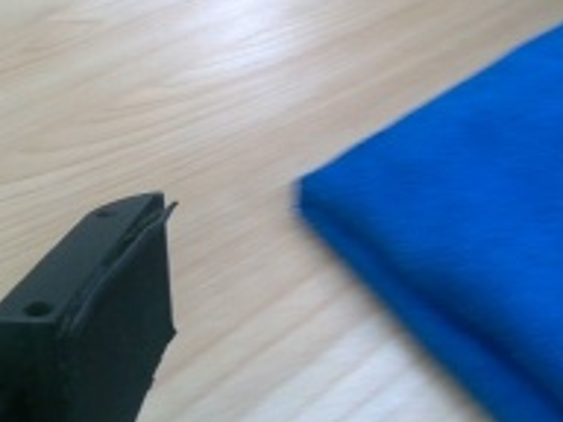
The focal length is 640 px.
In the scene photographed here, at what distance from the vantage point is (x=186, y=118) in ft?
0.767

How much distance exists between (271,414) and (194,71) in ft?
0.455

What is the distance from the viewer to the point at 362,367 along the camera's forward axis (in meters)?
0.175

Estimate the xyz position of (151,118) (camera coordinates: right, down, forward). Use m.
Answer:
(-0.047, -0.034, 0.234)

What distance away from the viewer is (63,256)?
0.264 feet

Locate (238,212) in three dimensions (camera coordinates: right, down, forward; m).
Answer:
(-0.013, 0.000, 0.207)

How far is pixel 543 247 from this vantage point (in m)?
0.170

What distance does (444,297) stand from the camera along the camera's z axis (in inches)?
6.56

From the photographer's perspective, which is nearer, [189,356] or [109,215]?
[109,215]

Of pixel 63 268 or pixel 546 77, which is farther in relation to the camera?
pixel 546 77

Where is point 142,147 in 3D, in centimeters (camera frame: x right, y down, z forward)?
(-4.8, -2.2, 22.5)

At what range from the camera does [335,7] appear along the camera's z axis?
275 mm

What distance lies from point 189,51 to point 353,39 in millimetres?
67

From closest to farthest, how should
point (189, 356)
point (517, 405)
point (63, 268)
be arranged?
1. point (63, 268)
2. point (517, 405)
3. point (189, 356)

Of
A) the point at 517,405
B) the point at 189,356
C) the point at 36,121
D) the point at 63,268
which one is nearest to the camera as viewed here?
the point at 63,268

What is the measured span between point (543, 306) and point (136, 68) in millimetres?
174

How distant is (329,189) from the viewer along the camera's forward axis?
0.192 meters

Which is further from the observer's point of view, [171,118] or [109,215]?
[171,118]

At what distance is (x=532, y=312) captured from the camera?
0.156 metres

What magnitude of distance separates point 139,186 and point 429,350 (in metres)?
0.108

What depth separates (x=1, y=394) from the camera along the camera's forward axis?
6.8 centimetres

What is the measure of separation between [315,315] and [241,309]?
0.070 feet

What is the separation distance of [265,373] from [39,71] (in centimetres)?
15.3
